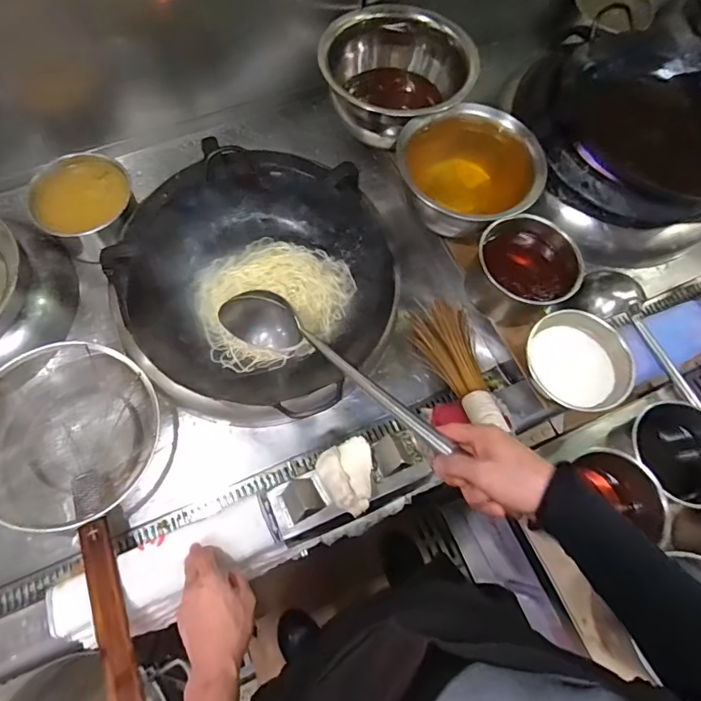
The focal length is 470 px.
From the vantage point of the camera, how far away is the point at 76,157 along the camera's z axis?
2.729 feet

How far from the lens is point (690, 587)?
43.1 cm

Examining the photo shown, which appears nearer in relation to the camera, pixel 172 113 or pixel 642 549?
pixel 642 549

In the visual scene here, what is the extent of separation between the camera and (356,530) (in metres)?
0.790

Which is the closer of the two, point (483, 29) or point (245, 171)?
point (245, 171)

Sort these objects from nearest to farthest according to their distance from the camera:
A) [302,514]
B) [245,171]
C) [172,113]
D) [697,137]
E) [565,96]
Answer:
[302,514], [245,171], [565,96], [697,137], [172,113]

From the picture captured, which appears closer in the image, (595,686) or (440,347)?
(595,686)

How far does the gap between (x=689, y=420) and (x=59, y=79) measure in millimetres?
1497

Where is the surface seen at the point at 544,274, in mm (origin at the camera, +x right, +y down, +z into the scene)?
(341, -137, 841)

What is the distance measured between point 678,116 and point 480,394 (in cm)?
84.0

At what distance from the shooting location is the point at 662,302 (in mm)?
959

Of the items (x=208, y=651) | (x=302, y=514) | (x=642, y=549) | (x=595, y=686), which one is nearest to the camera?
(x=595, y=686)

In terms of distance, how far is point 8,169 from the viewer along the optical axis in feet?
3.641

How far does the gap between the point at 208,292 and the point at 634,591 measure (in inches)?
27.88

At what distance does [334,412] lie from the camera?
2.939 ft

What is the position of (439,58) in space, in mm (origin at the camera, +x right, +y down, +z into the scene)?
(182, -602, 937)

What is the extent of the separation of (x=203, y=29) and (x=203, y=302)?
2.418 ft

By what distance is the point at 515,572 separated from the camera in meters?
1.196

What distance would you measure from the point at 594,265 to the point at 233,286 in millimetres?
752

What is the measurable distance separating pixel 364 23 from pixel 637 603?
980 millimetres

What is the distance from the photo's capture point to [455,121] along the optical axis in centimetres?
83.3

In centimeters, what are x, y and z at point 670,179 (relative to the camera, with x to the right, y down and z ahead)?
(76.5, -41.4, 114.3)

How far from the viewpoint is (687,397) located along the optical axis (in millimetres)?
840
